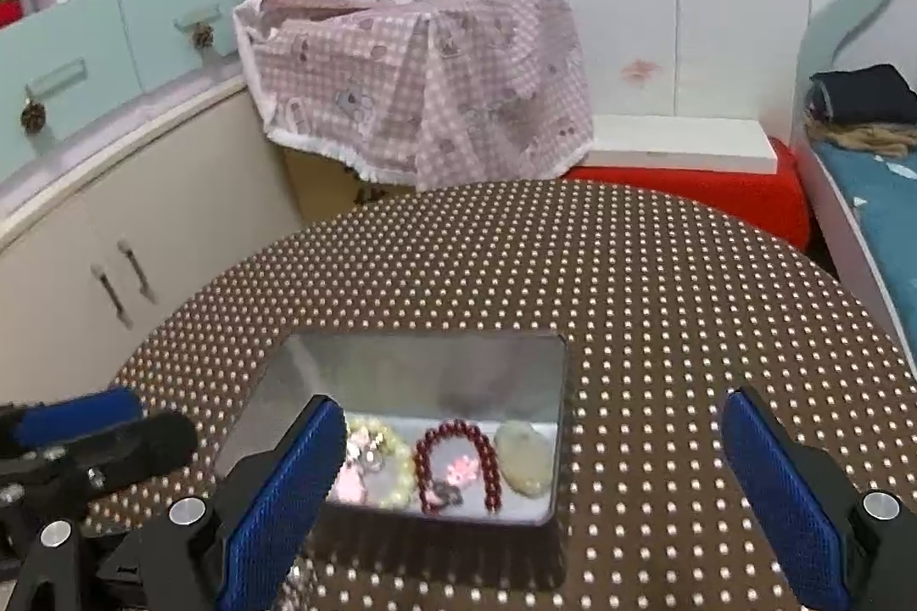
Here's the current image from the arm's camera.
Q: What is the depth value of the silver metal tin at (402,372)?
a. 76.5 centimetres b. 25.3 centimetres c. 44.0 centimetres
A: b
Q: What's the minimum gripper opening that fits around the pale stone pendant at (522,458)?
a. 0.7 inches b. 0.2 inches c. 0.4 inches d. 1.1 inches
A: d
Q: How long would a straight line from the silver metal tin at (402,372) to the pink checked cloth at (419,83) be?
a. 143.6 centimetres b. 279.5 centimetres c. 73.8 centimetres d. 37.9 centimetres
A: c
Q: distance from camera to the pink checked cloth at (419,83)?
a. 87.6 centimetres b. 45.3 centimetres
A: a
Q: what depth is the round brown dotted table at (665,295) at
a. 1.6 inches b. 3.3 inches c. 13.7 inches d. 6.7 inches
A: c
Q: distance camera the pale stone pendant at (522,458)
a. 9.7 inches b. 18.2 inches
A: a
